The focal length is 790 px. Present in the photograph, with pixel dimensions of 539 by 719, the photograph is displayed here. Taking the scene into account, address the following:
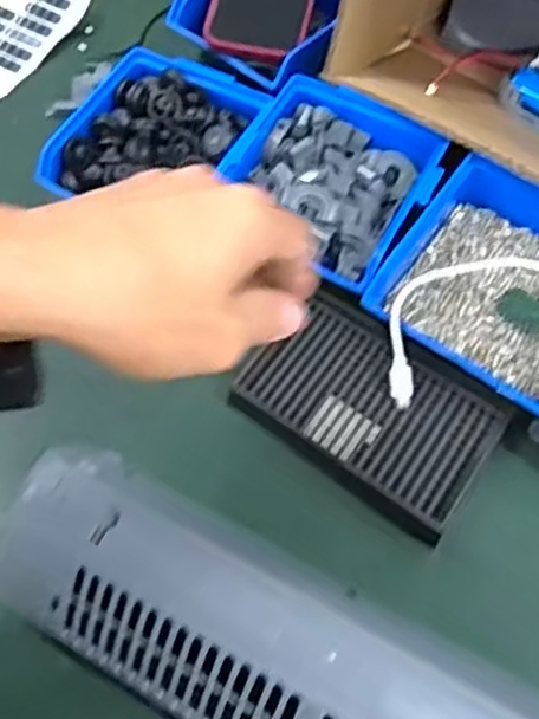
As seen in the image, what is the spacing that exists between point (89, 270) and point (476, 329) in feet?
1.03

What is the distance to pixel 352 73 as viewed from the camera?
21.50 inches

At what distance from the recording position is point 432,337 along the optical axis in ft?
1.62

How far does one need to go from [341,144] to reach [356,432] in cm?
20.1

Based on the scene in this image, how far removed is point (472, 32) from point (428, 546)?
384 mm

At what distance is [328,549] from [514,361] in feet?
0.50

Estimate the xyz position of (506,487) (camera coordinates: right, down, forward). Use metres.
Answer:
(0.127, 0.065, 0.486)

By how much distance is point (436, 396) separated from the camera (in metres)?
0.49

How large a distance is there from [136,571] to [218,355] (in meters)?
0.12

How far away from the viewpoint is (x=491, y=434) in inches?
18.97

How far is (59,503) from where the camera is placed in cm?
37.7

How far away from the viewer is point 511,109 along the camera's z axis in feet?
1.80

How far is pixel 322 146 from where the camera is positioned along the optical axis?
0.55m

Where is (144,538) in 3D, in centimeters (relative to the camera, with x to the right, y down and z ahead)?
(-5.8, 7.7, 36.9)

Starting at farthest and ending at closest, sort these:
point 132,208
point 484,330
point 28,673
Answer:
point 484,330, point 28,673, point 132,208

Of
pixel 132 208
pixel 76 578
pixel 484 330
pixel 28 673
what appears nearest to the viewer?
pixel 132 208

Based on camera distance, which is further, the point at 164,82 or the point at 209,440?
the point at 164,82

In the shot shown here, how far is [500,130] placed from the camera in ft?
1.74

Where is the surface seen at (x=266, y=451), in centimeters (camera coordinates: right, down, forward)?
(-0.4, 5.0, 48.4)

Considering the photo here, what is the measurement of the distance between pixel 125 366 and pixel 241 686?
15.9 cm

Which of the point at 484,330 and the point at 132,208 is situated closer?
the point at 132,208

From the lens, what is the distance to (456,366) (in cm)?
47.5
